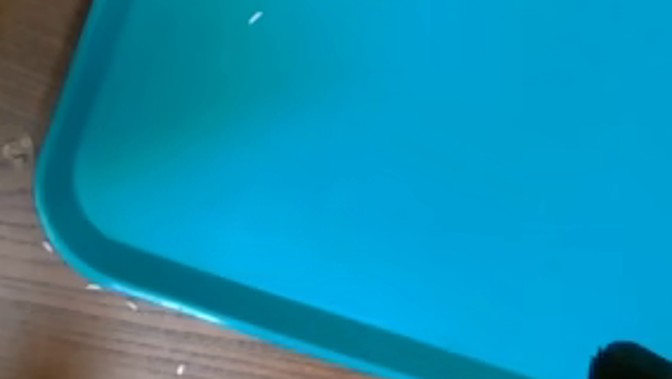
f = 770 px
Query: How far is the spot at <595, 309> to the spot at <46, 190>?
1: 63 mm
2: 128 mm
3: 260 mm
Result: 3
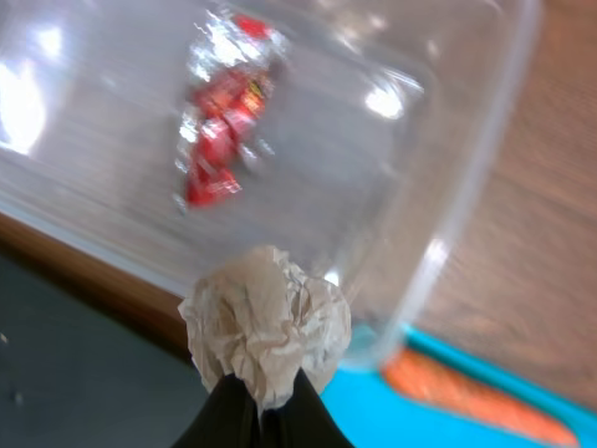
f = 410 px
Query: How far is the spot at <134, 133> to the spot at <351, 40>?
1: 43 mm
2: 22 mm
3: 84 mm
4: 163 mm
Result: 4
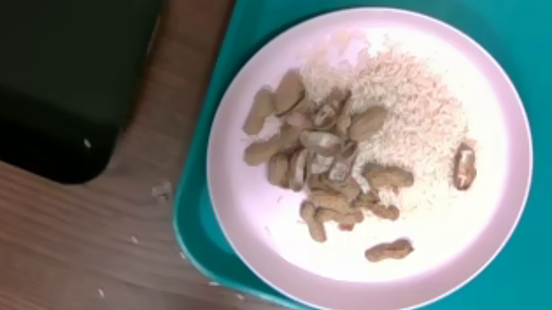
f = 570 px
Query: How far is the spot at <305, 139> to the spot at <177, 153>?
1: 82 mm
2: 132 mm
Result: 1
